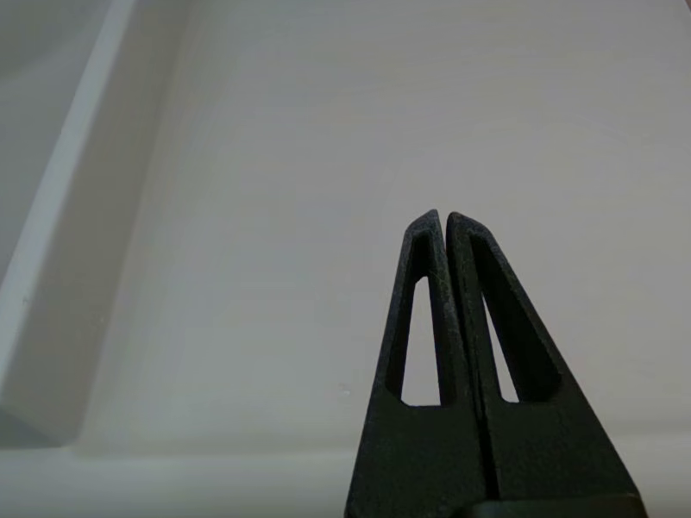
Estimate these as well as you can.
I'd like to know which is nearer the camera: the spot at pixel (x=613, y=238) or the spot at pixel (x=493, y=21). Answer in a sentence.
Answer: That's the spot at pixel (x=613, y=238).
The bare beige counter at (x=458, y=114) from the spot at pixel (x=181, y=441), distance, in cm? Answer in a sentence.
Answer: My estimate is 24.7 centimeters.
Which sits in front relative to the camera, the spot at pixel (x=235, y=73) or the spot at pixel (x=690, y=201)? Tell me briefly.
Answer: Should be the spot at pixel (x=690, y=201).
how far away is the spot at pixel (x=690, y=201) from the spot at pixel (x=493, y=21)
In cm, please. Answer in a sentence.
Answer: I get 19.3 centimeters.
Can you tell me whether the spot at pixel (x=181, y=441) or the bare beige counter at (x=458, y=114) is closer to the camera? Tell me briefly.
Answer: The spot at pixel (x=181, y=441).
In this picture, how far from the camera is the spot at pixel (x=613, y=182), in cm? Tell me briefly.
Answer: 31.4 centimeters.
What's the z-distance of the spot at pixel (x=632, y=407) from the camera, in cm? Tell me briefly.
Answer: Looks like 24.8 centimeters.
